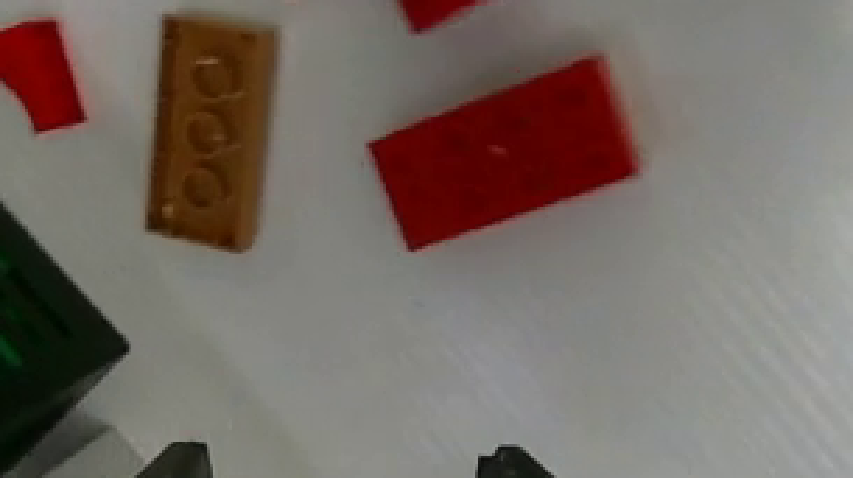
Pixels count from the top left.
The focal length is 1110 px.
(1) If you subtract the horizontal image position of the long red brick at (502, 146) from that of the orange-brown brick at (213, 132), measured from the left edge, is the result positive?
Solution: no
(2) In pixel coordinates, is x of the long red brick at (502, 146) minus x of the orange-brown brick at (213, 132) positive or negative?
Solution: positive
